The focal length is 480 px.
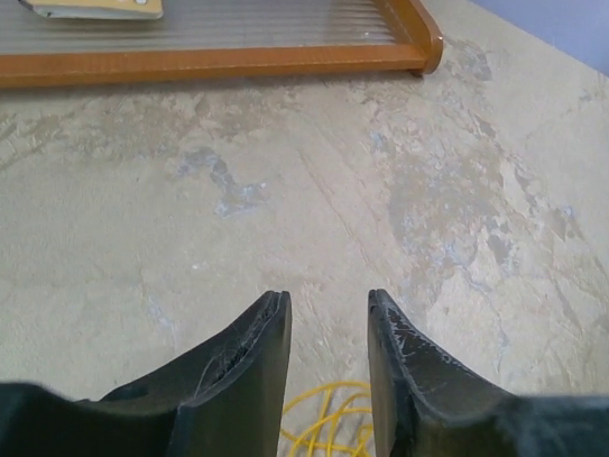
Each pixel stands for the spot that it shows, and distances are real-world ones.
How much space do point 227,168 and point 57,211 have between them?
9.5 cm

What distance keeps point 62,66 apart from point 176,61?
6.6 cm

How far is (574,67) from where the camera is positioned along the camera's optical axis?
0.445 meters

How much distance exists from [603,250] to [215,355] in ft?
1.057

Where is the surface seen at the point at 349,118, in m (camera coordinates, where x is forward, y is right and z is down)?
(0.351, 0.034, -0.081)

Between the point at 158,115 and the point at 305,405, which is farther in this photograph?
the point at 158,115

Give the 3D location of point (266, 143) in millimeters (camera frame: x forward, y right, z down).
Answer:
(324, -24, -57)

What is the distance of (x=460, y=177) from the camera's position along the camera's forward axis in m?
0.336

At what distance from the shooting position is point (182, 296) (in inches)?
10.08

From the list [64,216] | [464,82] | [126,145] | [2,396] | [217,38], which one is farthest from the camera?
[464,82]

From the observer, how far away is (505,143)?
0.365 m

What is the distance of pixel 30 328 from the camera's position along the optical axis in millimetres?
237

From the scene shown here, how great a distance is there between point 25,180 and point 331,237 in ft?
0.568

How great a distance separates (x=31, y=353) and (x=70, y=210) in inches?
3.11

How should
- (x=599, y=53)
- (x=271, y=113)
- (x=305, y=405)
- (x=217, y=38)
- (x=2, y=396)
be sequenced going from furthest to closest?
(x=599, y=53) > (x=217, y=38) > (x=271, y=113) > (x=305, y=405) > (x=2, y=396)

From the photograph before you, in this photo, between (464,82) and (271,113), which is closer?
(271,113)

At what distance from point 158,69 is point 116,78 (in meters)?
0.026

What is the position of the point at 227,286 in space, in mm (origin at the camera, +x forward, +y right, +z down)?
(263, -40, 31)

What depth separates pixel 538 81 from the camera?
422 millimetres

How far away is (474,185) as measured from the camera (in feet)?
1.097

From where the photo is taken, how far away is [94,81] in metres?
0.307

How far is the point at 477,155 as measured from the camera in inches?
13.88
